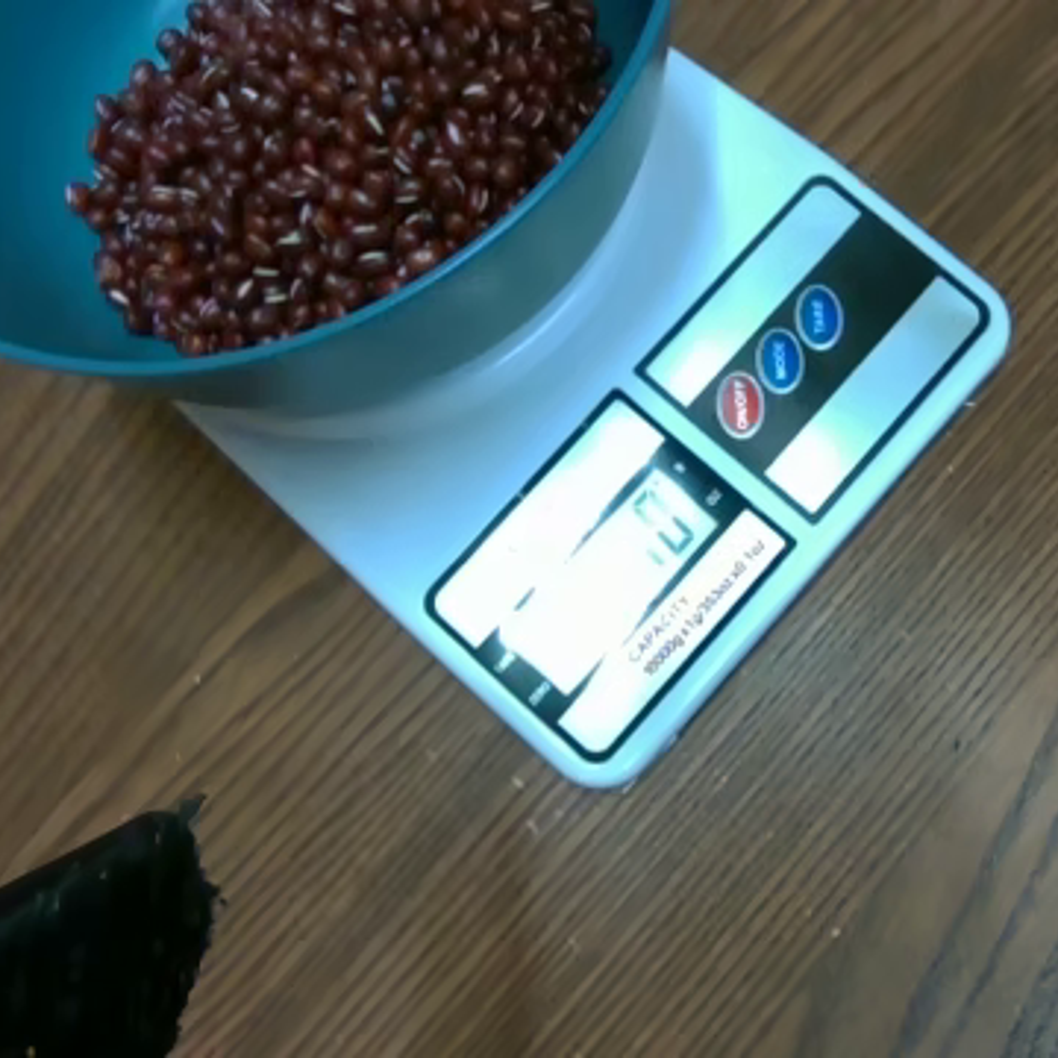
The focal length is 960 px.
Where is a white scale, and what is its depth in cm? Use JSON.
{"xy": [589, 509], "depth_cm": 22.1}
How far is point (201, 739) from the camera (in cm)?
23.7
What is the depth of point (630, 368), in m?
0.226
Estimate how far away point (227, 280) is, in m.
0.204
